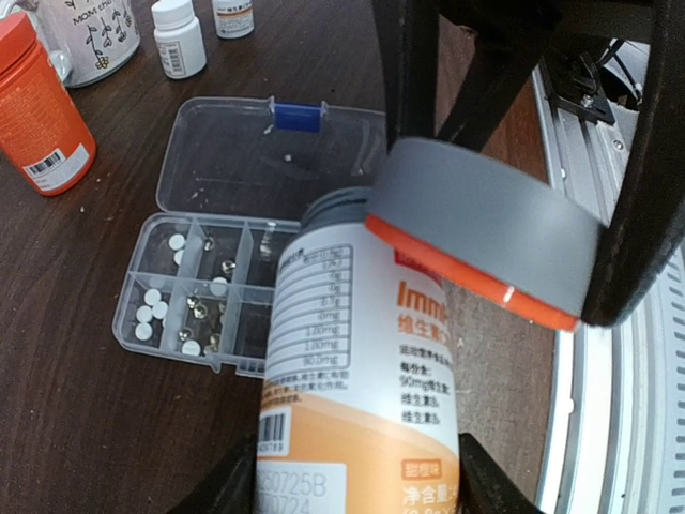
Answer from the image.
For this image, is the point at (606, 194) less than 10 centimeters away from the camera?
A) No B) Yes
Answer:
A
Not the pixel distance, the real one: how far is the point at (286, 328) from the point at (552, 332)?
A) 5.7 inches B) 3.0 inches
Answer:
A
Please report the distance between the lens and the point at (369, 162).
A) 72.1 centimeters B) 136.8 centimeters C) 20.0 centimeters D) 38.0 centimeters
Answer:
C
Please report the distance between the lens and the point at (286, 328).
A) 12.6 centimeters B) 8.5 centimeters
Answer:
B
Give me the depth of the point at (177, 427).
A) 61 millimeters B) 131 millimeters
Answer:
B
